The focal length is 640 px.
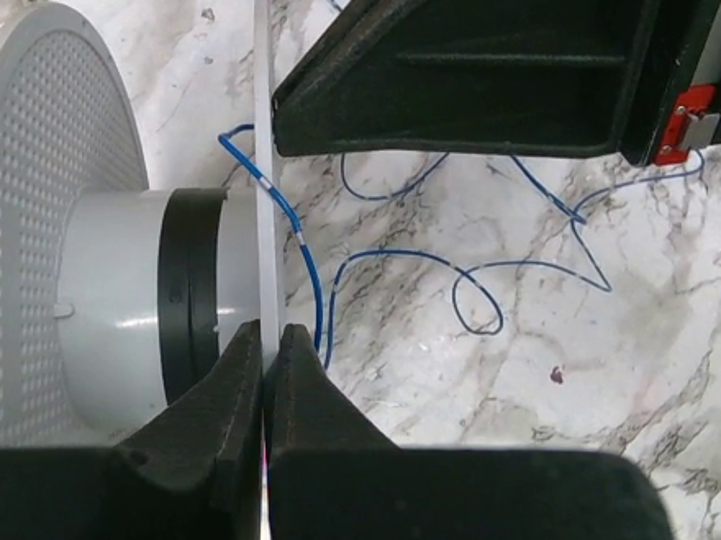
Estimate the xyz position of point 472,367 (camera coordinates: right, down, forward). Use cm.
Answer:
(6.1, 5.3, 36.1)

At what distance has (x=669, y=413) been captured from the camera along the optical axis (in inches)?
15.21

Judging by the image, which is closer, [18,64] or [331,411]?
[331,411]

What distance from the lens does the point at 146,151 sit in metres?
0.33

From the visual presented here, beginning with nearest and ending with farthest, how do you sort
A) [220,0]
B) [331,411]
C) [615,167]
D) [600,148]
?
1. [331,411]
2. [600,148]
3. [220,0]
4. [615,167]

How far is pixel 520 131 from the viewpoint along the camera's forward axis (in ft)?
0.52

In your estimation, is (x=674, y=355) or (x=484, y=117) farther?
(x=674, y=355)

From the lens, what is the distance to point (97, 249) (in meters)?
0.17

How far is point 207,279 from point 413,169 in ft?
0.69

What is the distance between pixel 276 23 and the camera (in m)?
0.35

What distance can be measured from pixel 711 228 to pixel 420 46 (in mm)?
322

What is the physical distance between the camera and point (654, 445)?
0.38 metres

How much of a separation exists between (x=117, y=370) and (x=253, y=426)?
0.315 ft

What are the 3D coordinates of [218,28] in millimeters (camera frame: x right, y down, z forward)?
(-77, -131, 339)

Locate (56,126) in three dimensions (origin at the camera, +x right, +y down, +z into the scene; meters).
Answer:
(-0.084, -0.040, 0.169)

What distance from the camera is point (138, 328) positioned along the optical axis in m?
0.17

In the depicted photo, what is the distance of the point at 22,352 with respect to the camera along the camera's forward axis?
0.15 meters

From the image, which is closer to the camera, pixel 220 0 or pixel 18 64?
pixel 18 64

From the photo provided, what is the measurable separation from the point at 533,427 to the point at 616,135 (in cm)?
24.9

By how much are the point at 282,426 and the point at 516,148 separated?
0.10 meters

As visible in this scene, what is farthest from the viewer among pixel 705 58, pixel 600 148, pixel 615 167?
pixel 615 167

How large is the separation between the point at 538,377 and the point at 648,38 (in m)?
0.26

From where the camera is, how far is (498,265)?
0.37 meters
